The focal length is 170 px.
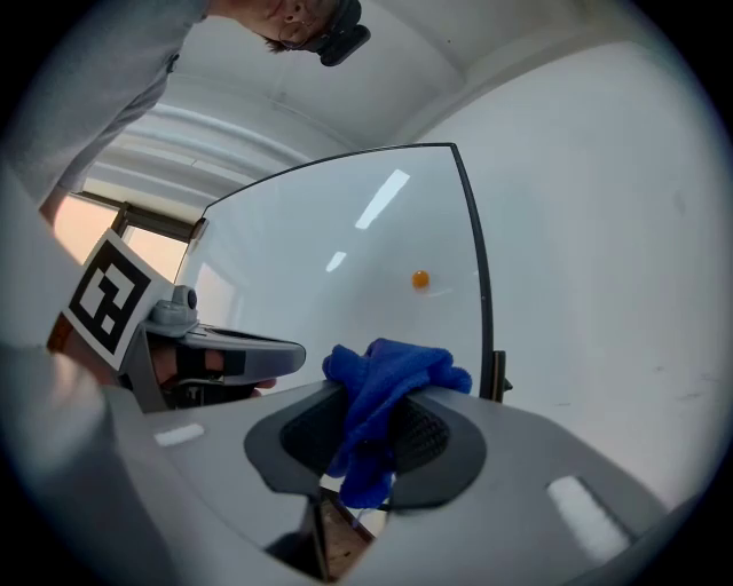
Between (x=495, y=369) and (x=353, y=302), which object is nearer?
(x=495, y=369)

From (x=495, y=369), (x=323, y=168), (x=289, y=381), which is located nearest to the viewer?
(x=495, y=369)

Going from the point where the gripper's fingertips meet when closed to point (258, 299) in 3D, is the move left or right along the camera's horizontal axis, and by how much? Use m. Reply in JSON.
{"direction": "left", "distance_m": 0.267}

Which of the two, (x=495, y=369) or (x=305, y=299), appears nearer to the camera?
(x=495, y=369)

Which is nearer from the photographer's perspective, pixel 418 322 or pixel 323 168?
pixel 418 322

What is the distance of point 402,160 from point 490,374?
55.7 centimetres

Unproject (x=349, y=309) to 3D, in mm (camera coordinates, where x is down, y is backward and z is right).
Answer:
(29, -331, -32)

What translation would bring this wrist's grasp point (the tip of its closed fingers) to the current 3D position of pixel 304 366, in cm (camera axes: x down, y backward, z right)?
(9.2, -21.5, -11.8)

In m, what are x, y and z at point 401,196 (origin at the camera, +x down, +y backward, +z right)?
(-0.237, -0.380, 0.084)

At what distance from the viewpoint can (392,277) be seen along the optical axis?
0.33 meters

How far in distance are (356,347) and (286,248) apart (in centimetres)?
30.7

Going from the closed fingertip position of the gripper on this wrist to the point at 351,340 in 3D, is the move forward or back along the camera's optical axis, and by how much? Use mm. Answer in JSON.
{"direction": "forward", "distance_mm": 207}

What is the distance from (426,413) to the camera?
0.06m

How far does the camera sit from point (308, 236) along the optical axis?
412 millimetres

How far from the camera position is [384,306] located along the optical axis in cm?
31.6

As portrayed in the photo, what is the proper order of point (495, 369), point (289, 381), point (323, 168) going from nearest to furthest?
point (495, 369) → point (289, 381) → point (323, 168)

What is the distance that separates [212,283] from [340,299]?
1.623 feet

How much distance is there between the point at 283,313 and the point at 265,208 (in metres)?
0.40

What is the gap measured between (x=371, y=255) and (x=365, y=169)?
0.30 metres

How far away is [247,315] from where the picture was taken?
39.3cm

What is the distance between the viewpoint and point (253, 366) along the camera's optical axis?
0.11 metres

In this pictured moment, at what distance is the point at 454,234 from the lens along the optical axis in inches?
12.57

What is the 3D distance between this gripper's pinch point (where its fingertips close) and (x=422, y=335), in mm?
207

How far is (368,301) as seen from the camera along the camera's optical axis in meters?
0.33

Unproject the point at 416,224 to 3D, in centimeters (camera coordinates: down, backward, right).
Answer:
(-14.9, -34.7, 10.7)

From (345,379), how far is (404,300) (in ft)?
0.77

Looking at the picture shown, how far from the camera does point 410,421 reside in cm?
7.4
